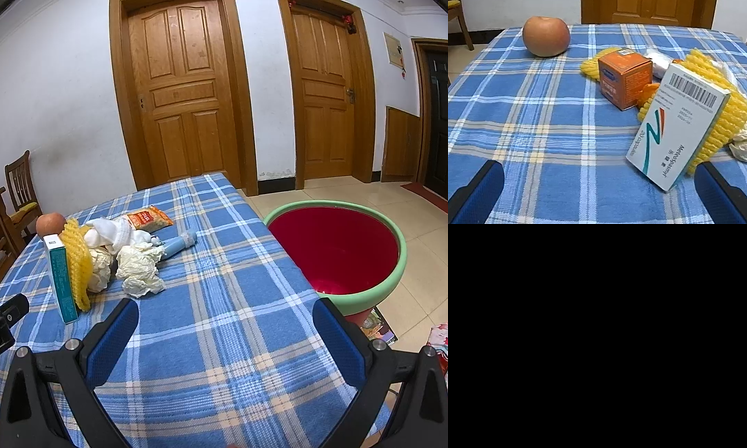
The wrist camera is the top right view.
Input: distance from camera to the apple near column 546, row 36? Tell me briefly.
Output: Roughly 321 mm.
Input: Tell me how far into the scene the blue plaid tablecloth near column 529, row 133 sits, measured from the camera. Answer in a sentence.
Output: It's 222 mm away.
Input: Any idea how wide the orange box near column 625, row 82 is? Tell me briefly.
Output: Around 59 mm, I'd say.
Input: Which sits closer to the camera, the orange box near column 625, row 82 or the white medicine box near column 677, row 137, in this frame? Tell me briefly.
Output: The white medicine box, by the look of it.
